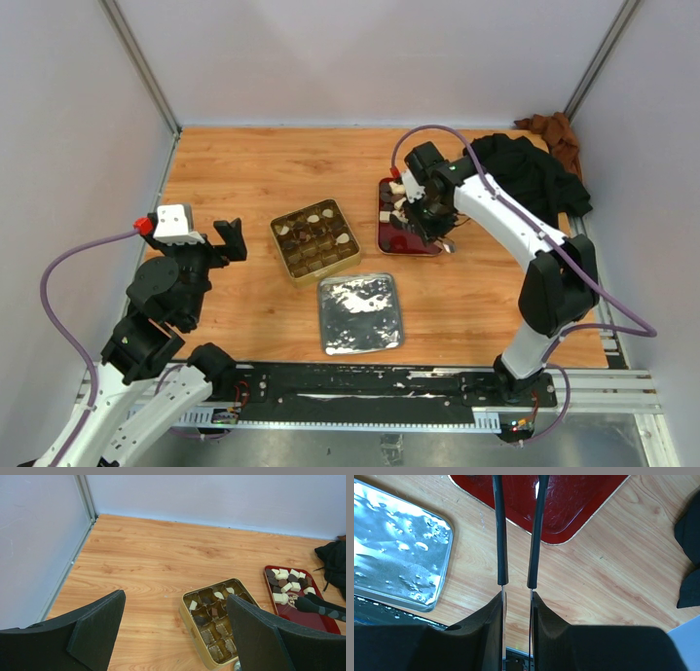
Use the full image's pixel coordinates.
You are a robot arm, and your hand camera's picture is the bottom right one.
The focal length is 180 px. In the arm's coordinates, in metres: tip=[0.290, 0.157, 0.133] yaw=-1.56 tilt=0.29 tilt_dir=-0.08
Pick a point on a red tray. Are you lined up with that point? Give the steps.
Red tray: at (582, 511)
Where the gripper would land: (519, 540)
Gap right in the image ~ 0.079 m
Gap up in the image ~ 0.042 m
Image right, in the arm's axes = (cos(yaw), sin(yaw)) = (cos(-1.56), sin(-1.56)) = (0.011, -1.000)
Image up, in the arm's axes = (-sin(yaw), cos(yaw)) = (1.000, 0.011)
Move = gap right * image right + gap up * image up = 0.079 * (0.011, -1.000) + 0.042 * (1.000, 0.011) = (0.043, -0.079) m
Goal = tip + move = (0.290, 0.157) + (0.043, -0.079) = (0.333, 0.078) m
Length of the move = sqrt(0.043**2 + (-0.079)**2) = 0.090 m
Lined up (within 0.02 m)? 0.090 >= 0.02, so no
